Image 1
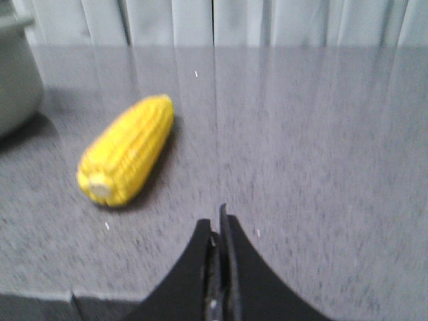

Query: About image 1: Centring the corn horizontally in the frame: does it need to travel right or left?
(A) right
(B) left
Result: A
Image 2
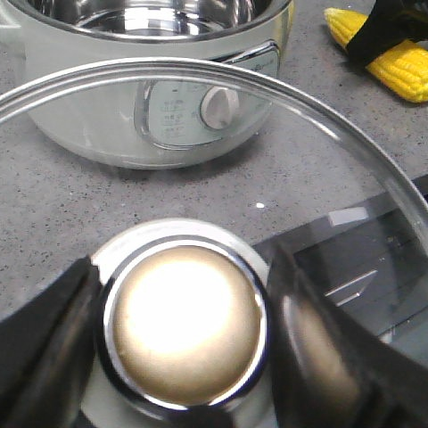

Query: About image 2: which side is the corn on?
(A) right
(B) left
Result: A
